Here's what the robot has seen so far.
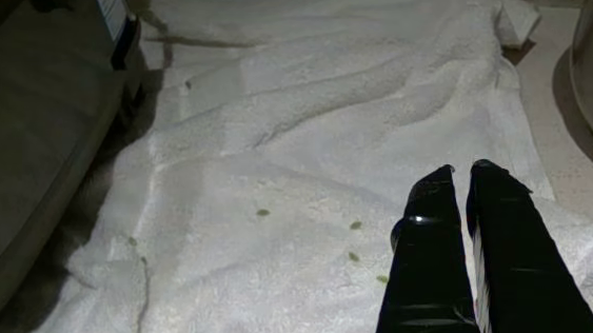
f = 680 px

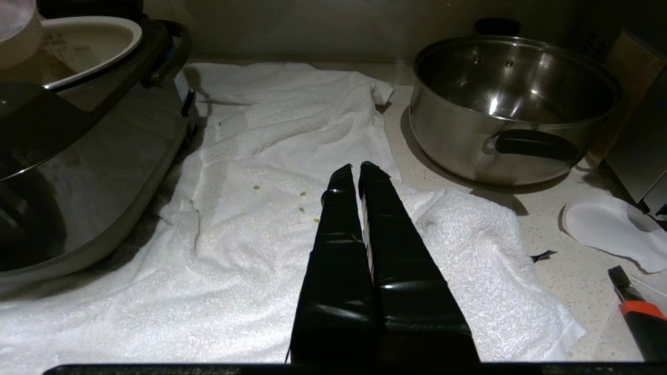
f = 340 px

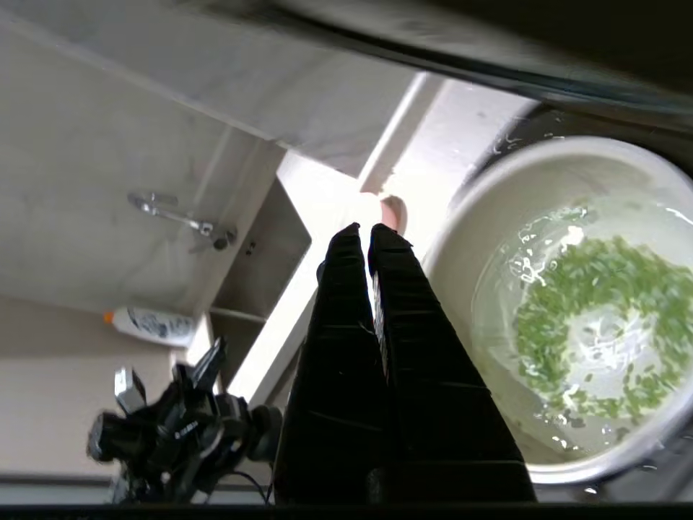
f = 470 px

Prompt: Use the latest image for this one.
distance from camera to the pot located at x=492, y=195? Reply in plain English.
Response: In camera coordinates, the pot located at x=492, y=195 has a depth of 37.6 cm.

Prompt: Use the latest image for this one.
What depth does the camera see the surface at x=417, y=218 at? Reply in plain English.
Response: In camera coordinates, the surface at x=417, y=218 has a depth of 71.4 cm.

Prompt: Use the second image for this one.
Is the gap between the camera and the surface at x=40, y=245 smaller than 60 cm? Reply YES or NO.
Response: YES

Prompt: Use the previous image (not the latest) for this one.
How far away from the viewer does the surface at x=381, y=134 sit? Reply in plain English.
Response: The distance from the camera to the surface at x=381, y=134 is 50.4 cm.

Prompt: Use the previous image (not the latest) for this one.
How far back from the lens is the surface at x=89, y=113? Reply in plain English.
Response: The camera is separated from the surface at x=89, y=113 by 27.4 cm.

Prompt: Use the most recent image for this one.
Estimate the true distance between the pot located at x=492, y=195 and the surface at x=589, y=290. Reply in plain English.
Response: The direct distance between the pot located at x=492, y=195 and the surface at x=589, y=290 works out to 11.6 cm.

